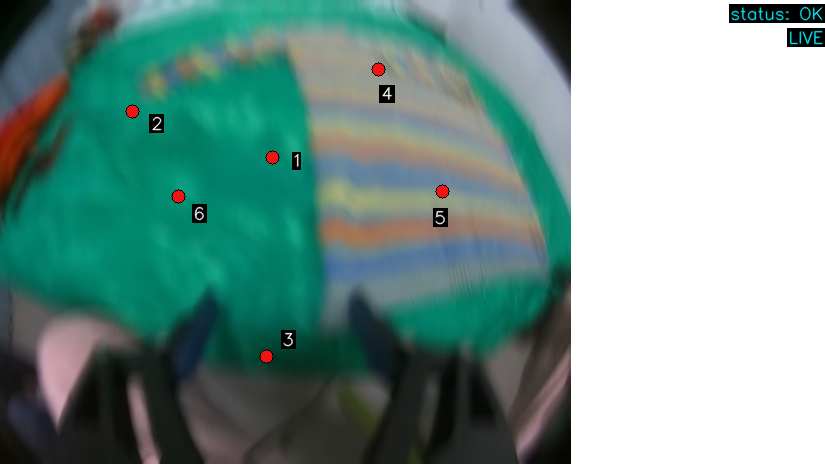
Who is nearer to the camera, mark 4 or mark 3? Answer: mark 3
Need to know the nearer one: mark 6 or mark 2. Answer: mark 6
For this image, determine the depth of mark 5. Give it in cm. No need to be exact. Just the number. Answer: 15
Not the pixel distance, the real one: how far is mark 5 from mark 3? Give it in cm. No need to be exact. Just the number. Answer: 19
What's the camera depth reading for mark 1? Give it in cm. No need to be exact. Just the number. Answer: 16
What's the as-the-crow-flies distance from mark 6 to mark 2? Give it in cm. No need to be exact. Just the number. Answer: 17
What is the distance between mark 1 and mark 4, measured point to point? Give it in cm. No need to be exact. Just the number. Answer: 23
